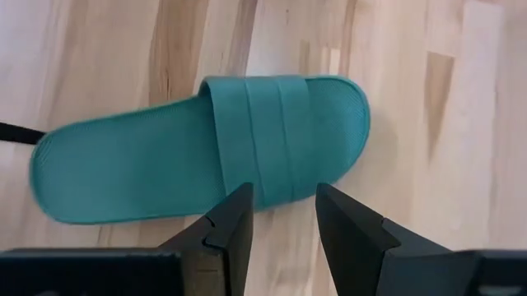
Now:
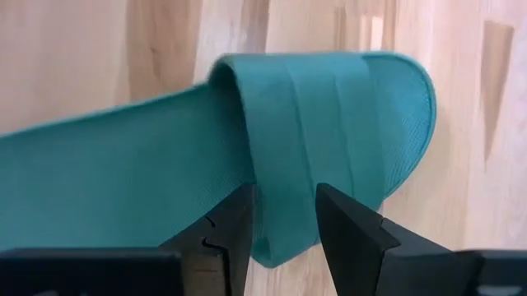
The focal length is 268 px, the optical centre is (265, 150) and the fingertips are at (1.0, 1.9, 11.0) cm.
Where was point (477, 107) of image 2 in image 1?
[421, 120]
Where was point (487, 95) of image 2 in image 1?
[431, 110]
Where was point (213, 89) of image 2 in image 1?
[202, 100]
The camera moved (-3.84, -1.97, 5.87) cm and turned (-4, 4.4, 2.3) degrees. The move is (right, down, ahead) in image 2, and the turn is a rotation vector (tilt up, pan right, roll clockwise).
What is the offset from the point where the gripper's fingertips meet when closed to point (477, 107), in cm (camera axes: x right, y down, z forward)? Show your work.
Same point in image 1: (421, 120)
Lens distortion: small
Without the rotation = (421, 120) rotated by (4, -4.4, -2.3) degrees = (394, 97)
Shift in x = 394 − 477 = -83 px
Pixels from centre = 394 − 265 = 129 px
Depth = (focal length × move right − pixels from centre × move ahead) ÷ shift = (268 × (-3.84) − 129 × 5.87) ÷ (-83) = (-1029.12 − 757.23) ÷ (-83) = -1786.35 ÷ (-83) = 21.5 cm
Right of the camera ≈ 17.3 cm
Down from the camera ≈ -3.5 cm
From the fingertips = (right, down, depth) − fingertips = (17.3, -3.5, 21.5) − (1.0, 1.9, 11.0) = (16.3, -5.4, 10.5) cm
Between the fingers? no
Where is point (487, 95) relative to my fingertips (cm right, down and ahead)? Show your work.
Same point in image 1: (431, 110)
Lens distortion: small
Without the rotation = (431, 110) rotated by (4, -4.4, -2.3) degrees = (404, 87)
Shift in x = 404 − 487 = -83 px
Pixels from centre = 404 − 265 = 139 px
Depth = (focal length × move right − pixels from centre × move ahead) ÷ shift = (268 × (-3.84) − 139 × 5.87) ÷ (-83) = (-1029.12 − 815.93) ÷ (-83) = -1845.05 ÷ (-83) = 22.2 cm
Right of the camera ≈ 18.7 cm
Down from the camera ≈ -4.6 cm
From the fingertips = (right, down, depth) − fingertips = (18.7, -4.6, 22.2) − (1.0, 1.9, 11.0) = (17.7, -6.5, 11.2) cm
Between the fingers? no
